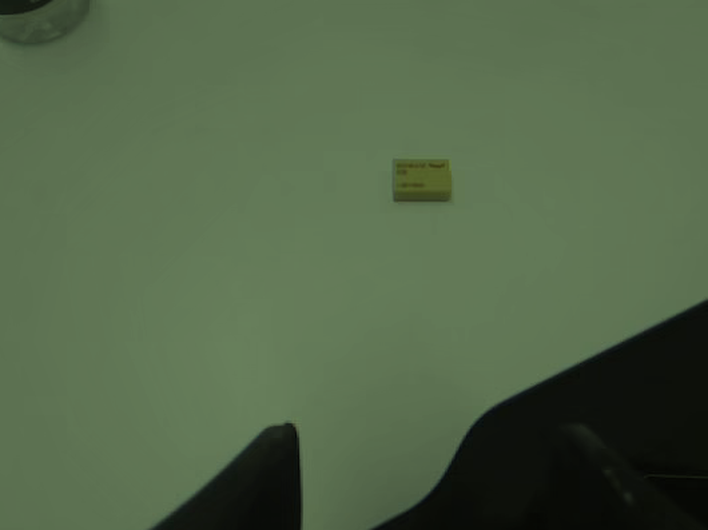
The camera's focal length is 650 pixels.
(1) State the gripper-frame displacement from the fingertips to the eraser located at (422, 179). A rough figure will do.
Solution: 0 inches to the right, 0 inches up and 10 inches forward
